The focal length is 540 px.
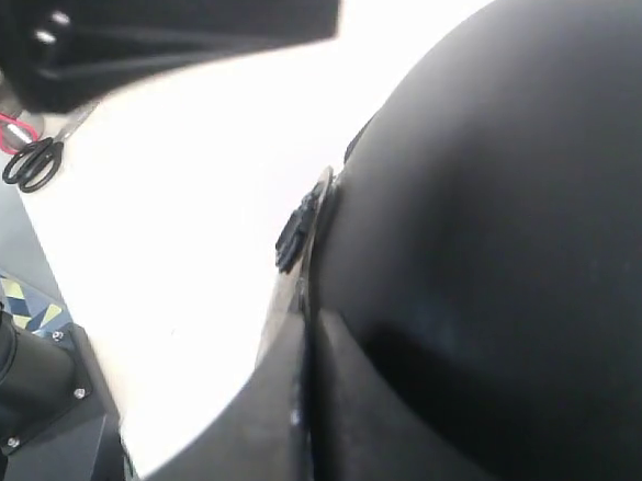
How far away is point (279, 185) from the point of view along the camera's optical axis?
0.495 m

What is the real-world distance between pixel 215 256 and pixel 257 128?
0.480ft

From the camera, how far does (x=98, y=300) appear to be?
489mm

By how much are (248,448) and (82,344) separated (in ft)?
1.362

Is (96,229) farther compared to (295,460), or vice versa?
(96,229)

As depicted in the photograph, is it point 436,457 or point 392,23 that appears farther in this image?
point 392,23

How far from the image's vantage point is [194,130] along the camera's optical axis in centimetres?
56.3

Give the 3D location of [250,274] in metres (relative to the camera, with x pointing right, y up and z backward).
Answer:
(-0.059, -0.028, -0.454)

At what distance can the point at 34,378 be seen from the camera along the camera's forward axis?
0.377 metres

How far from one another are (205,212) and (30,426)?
8.56 inches

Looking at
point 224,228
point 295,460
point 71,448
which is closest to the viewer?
point 295,460

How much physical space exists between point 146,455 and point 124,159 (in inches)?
11.93

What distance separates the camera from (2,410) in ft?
1.190

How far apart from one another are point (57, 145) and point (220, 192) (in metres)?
0.228

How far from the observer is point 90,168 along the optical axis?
22.69 inches

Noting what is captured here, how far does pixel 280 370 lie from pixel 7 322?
13.44 inches

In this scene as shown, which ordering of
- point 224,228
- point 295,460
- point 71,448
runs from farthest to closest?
point 224,228, point 71,448, point 295,460

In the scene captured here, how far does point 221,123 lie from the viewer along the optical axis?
559mm

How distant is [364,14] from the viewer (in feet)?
1.928

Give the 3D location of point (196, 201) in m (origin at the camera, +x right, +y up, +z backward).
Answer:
(-0.118, 0.038, -0.514)

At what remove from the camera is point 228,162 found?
528mm

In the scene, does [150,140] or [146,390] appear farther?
[150,140]

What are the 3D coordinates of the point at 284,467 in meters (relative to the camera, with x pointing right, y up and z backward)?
(-0.004, -0.027, -0.065)
